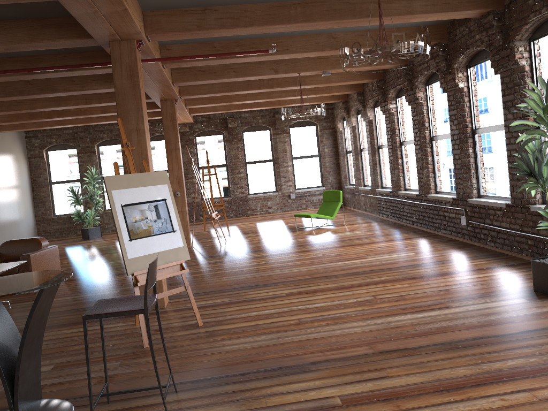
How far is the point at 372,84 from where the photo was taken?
10.4 m

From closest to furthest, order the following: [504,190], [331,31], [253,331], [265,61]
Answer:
1. [253,331]
2. [504,190]
3. [331,31]
4. [265,61]

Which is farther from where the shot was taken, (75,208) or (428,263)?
(75,208)

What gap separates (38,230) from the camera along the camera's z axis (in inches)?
556

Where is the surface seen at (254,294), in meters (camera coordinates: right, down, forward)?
(-0.23, 1.32, 5.64)

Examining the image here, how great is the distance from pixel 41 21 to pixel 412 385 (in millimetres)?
5130

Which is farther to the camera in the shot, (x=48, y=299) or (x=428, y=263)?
(x=428, y=263)

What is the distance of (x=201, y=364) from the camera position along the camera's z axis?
3724mm

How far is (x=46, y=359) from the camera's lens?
13.7 ft

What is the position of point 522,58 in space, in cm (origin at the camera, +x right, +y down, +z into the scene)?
(300, -152, 573)

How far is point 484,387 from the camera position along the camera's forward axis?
2915 mm

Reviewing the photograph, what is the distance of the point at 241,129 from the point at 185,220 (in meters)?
5.51

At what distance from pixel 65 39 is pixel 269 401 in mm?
4386

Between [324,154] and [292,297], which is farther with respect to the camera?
[324,154]

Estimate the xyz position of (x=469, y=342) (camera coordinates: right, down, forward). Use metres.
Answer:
(1.49, 1.21, 3.61)

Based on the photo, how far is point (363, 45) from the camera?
399cm

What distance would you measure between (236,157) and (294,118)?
19.5 feet

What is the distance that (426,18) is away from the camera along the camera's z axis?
5889 mm

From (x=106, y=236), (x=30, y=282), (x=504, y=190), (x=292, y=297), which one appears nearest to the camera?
(x=30, y=282)

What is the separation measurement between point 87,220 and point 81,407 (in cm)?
1133

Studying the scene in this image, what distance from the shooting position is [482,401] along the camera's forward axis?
2758mm

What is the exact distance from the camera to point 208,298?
567 cm

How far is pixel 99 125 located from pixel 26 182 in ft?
8.60
